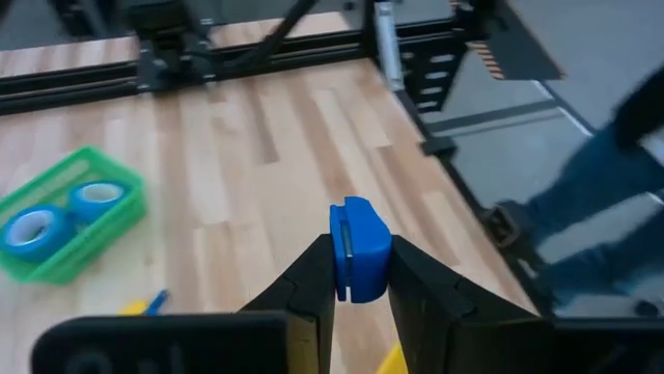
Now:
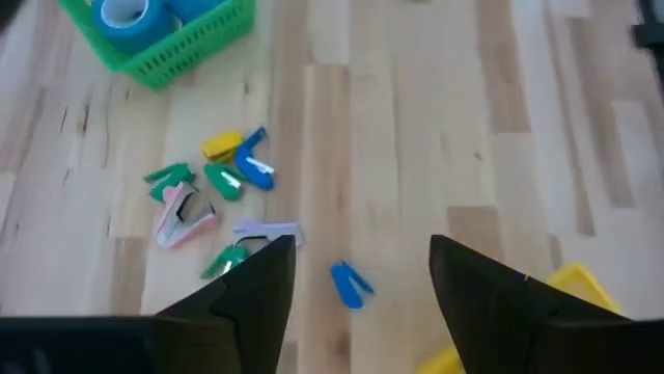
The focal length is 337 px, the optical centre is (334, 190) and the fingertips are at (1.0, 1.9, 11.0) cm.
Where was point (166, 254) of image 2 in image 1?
out of view
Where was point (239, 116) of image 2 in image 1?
[142, 287]
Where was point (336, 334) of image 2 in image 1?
out of view
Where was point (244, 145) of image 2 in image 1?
[150, 309]
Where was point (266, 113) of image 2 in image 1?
[166, 276]
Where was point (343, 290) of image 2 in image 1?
out of view
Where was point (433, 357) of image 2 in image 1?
out of view
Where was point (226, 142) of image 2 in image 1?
[133, 311]
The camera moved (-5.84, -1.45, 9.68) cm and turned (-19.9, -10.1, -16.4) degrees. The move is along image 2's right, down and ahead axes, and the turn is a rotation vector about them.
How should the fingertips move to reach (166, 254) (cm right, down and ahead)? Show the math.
Same point in image 1: out of view, so can't triangulate
Depth by eye ≈ 28.9 cm
Right of the camera = (x − centre x) × depth / focal length = (166 − 334) × 28.9 / 337 = -14.4 cm
Down from the camera = (y − centre y) × depth / focal length = (254 − 190) × 28.9 / 337 = 5.5 cm
Offset = (right, down, depth) − fingertips = (-14.4, 5.5, 28.9) − (1.0, 1.9, 11.0) = (-15.4, 3.6, 17.9) cm
Between the fingers? no
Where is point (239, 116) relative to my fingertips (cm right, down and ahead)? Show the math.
Same point in image 1: (142, 287)
Lens distortion: small
With the camera's turn undone = (142, 287) rotated by (19.9, 10.1, 16.4) degrees = (214, 121)
Shift in x = 214 − 239 = -25 px
Pixels from centre = 214 − 334 = -120 px
Depth = (focal length × move right − pixels from centre × move ahead) / shift = (337 × (-5.84) − (-120) × 9.68) / (-25) = (-1968.08 − (-1161.6)) / (-25) = -806.48 / (-25) = 32.3 cm
Right of the camera = (x − centre x) × depth / focal length = (239 − 334) × 32.3 / 337 = -9.1 cm
Down from the camera = (y − centre y) × depth / focal length = (116 − 190) × 32.3 / 337 = -7.1 cm
Offset = (right, down, depth) − fingertips = (-9.1, -7.1, 32.3) − (1.0, 1.9, 11.0) = (-10.1, -9.0, 21.3) cm
Between the fingers? no
